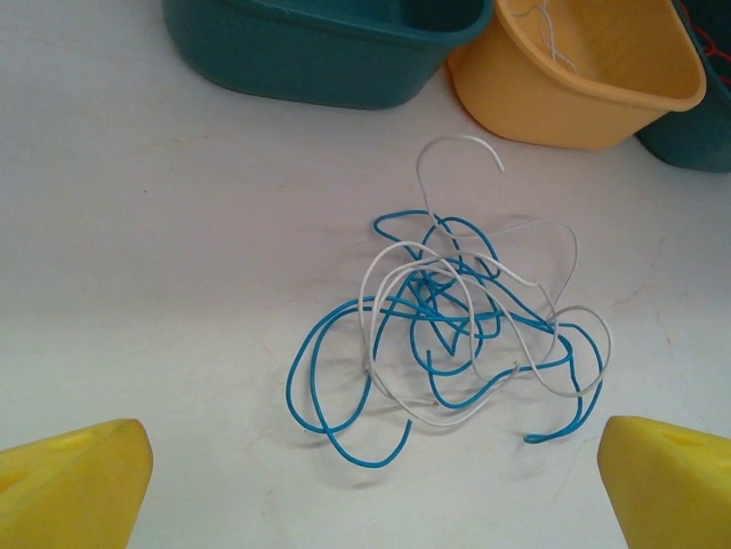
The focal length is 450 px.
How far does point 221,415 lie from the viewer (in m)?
0.17

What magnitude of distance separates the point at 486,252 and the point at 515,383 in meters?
0.07

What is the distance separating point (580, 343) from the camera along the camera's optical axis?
25.0 cm

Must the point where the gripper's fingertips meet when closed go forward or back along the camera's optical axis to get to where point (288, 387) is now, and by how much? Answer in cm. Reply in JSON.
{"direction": "forward", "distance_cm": 8.8}

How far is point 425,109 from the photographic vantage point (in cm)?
27.3

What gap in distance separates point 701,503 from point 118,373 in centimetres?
17.1

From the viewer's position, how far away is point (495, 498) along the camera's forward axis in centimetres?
19.8

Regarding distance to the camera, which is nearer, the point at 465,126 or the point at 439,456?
the point at 439,456

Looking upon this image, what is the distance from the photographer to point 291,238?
208 mm

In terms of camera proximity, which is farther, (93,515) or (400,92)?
(400,92)

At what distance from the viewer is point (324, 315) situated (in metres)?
0.20

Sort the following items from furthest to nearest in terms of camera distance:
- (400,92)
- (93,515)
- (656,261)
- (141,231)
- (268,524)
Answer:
(656,261) → (400,92) → (141,231) → (268,524) → (93,515)

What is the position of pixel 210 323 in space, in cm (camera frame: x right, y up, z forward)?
(-6.3, -2.0, 18.2)

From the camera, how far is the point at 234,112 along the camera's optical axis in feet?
0.73

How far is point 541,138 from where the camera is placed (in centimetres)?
28.3

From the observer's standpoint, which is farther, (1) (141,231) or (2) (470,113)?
(2) (470,113)

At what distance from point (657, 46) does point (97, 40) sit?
0.34m

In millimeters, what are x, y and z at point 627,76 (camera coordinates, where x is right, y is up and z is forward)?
(191, 145, 325)

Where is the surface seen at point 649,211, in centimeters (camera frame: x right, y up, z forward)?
(20.3, 4.5, 32.0)

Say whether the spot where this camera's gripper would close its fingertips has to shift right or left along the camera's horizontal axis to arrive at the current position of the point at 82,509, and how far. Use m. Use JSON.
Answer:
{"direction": "left", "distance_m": 0.049}

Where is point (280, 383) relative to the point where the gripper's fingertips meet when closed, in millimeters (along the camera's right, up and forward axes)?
(-36, -10, 89)

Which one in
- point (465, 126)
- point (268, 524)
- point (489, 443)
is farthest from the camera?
point (465, 126)

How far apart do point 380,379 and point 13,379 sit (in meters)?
0.14

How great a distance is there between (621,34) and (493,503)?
0.34 m

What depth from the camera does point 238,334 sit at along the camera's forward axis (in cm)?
18.4

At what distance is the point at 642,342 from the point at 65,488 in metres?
0.29

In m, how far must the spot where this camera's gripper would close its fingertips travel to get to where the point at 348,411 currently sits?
0.10
